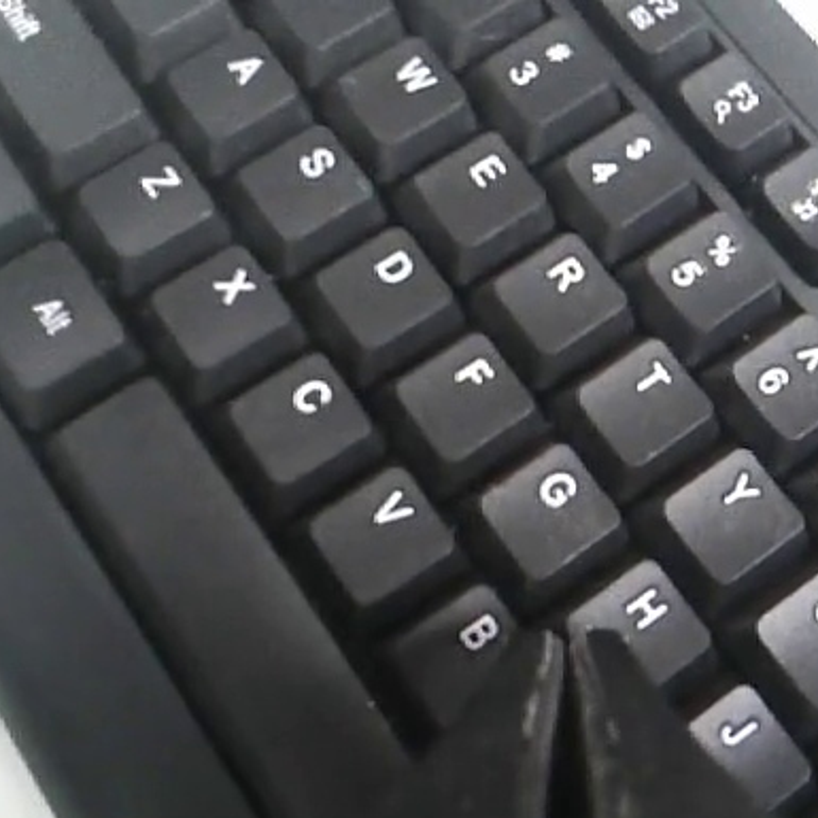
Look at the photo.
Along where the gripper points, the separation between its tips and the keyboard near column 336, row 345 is 3.7 centimetres.
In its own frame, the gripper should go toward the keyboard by 3.0 centimetres left and 4.0 centimetres up.
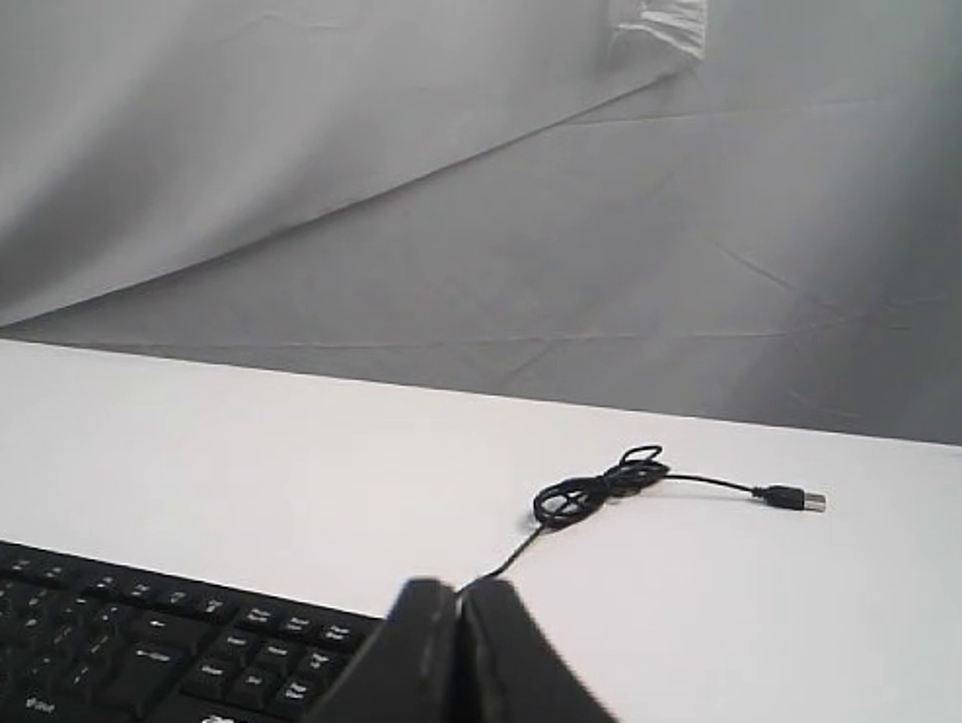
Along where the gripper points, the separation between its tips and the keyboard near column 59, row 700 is 21.9 centimetres.
